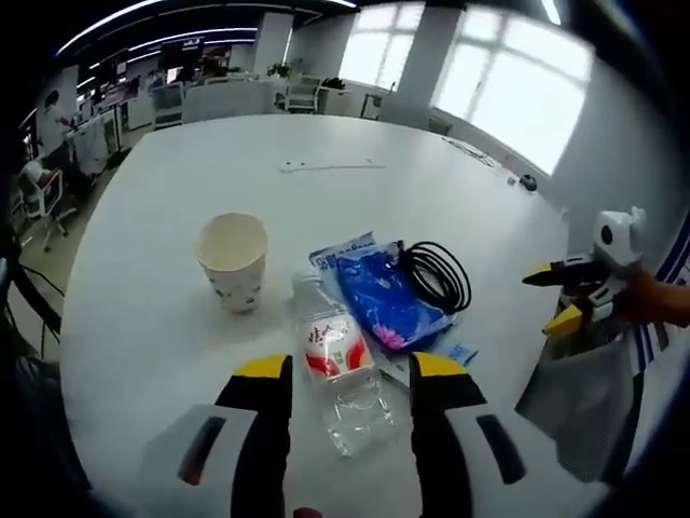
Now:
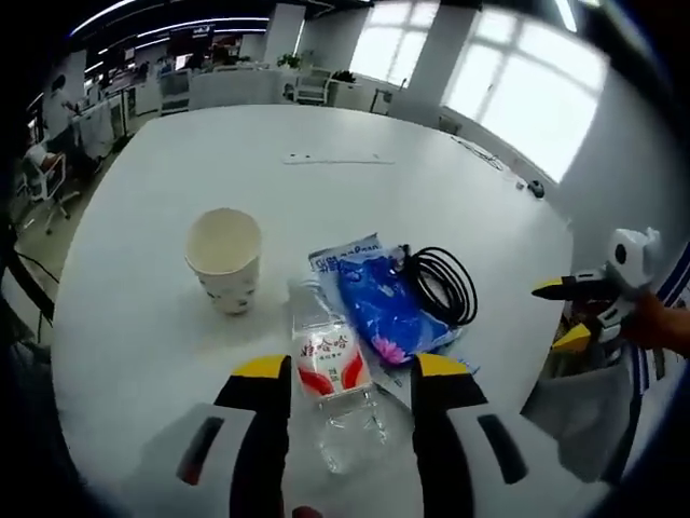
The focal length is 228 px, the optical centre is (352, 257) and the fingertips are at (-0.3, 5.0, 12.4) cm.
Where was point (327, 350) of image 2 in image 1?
[331, 336]
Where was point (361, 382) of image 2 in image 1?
[365, 363]
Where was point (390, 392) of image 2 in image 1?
[393, 376]
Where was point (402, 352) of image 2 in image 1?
[401, 338]
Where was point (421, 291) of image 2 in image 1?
[416, 283]
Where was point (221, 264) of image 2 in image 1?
[230, 262]
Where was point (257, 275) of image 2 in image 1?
[263, 273]
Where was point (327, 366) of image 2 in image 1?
[332, 350]
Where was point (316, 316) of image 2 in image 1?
[319, 306]
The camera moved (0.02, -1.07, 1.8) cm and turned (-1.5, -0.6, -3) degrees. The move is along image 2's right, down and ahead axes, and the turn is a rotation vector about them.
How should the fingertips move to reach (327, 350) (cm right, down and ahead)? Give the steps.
In image 1: (331, 336)
Lens distortion: too large to triangulate
Depth by eye ≈ 14.7 cm
Right of the camera ≈ -1.7 cm
Down from the camera ≈ 6.4 cm
Offset = (right, down, depth) - fingertips = (-1.7, 6.4, 14.7) - (-0.3, 5.0, 12.4) = (-1.4, 1.4, 2.3) cm
Would closing now pinch that exact spot? no
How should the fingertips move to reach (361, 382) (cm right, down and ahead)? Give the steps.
In image 1: (365, 363)
Lens distortion: too large to triangulate
Depth by eye ≈ 13.9 cm
Right of the camera ≈ 0.7 cm
Down from the camera ≈ 8.5 cm
Offset = (right, down, depth) - fingertips = (0.7, 8.5, 13.9) - (-0.3, 5.0, 12.4) = (1.0, 3.5, 1.5) cm
Would closing now pinch that exact spot? no
